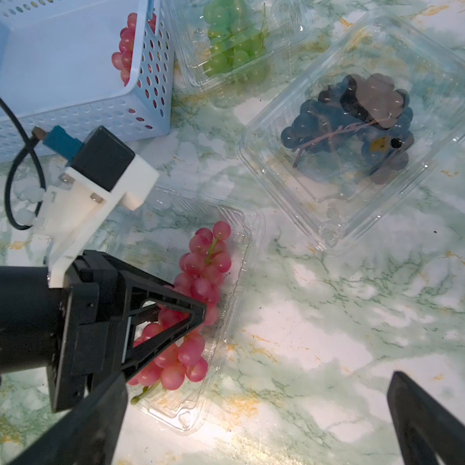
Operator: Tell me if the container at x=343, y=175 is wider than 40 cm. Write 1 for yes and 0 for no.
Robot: 0
